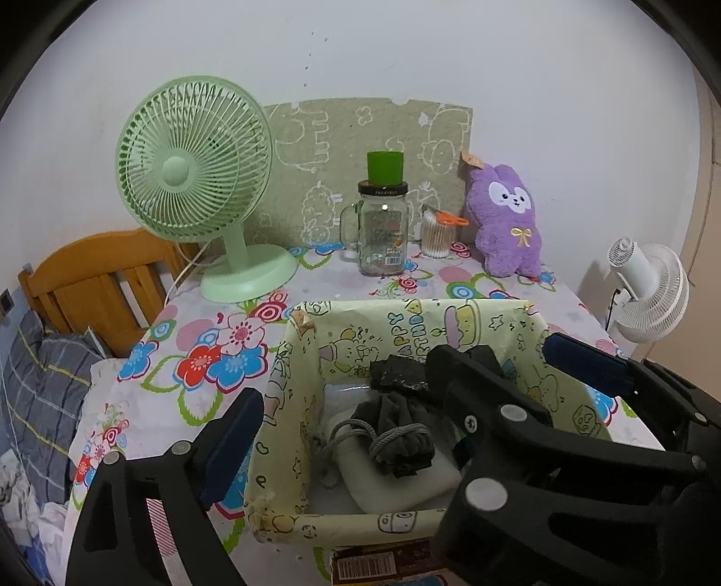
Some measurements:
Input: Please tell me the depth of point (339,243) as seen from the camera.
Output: 52.5 centimeters
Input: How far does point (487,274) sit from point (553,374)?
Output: 30.4 centimeters
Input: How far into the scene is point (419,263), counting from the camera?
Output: 45.8 centimeters
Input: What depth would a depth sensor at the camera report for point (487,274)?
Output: 43.2 centimeters
